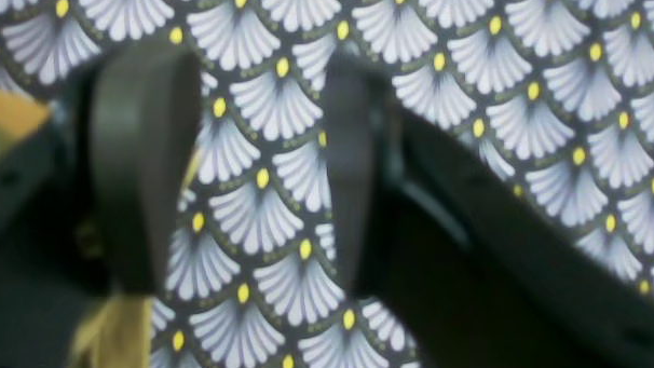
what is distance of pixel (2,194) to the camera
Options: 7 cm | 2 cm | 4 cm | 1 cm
7 cm
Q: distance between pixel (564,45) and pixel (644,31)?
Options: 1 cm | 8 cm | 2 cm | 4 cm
4 cm
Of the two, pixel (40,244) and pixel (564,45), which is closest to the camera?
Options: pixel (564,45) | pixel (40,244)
pixel (40,244)
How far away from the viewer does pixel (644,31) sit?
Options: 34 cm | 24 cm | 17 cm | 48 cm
24 cm
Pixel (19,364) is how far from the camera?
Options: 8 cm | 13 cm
8 cm
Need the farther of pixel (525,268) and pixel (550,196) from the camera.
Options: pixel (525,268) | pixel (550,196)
pixel (550,196)
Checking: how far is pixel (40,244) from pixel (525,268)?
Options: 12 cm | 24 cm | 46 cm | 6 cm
6 cm
